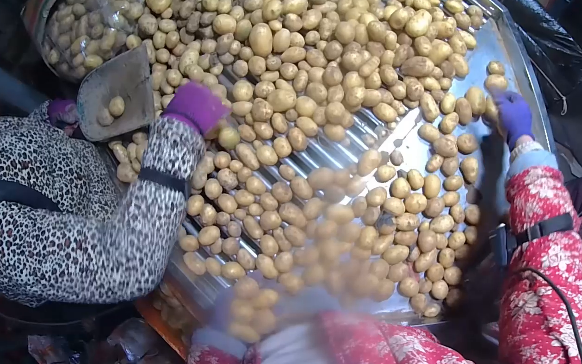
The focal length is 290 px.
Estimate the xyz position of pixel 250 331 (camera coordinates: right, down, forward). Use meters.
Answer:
(-0.082, 0.260, 0.452)

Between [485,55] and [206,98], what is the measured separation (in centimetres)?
63.2

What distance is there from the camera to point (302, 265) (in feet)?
1.789

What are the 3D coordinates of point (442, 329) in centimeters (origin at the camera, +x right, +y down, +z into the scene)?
(29.7, 32.1, 48.0)

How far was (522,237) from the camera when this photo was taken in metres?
0.308

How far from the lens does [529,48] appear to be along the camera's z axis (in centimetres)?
52.6

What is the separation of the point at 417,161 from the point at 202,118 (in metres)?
0.411

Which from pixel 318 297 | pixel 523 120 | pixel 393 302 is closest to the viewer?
pixel 523 120

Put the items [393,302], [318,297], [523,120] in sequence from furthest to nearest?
[318,297] > [393,302] > [523,120]

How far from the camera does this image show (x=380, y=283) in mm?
481

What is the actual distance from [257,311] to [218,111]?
33.7 centimetres

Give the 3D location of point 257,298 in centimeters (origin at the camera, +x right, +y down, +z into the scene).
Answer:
(-6.2, 19.3, 45.1)

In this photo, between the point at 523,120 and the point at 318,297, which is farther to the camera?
the point at 318,297

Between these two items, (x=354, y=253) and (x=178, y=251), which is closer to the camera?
(x=354, y=253)

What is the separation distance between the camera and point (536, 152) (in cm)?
32.5

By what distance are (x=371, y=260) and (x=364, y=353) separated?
30.3 centimetres

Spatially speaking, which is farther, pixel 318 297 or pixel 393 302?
pixel 318 297

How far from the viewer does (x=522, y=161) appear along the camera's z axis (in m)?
0.340

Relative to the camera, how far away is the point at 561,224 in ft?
0.832

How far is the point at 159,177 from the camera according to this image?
0.358m

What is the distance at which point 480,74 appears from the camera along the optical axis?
53.0 cm

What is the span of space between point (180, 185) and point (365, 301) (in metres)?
0.406

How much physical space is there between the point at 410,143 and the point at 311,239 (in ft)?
0.907
